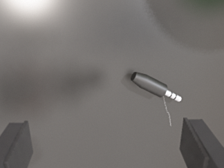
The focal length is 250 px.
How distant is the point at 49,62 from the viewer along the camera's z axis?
13.3 cm

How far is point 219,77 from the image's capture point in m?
0.17

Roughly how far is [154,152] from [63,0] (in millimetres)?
110

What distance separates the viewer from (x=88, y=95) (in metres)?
0.14

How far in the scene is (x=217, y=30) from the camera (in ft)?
0.53

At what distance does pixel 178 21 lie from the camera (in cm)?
15.2

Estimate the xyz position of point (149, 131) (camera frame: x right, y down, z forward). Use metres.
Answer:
(0.024, 0.031, 0.161)

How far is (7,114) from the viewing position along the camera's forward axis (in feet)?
0.43

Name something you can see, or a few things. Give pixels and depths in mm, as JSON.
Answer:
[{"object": "plug", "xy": [153, 86], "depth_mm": 145}]

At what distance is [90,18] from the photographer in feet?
0.44

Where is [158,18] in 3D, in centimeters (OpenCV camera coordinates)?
(2.8, -3.9, 14.7)

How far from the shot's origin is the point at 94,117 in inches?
5.80
